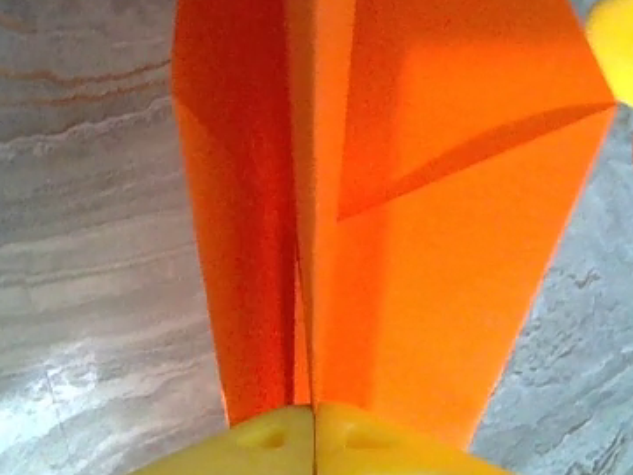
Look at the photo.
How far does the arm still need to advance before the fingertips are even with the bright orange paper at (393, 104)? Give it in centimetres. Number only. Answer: 2.1
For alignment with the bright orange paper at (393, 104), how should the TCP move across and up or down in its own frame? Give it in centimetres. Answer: 1.1 right; 4.1 up
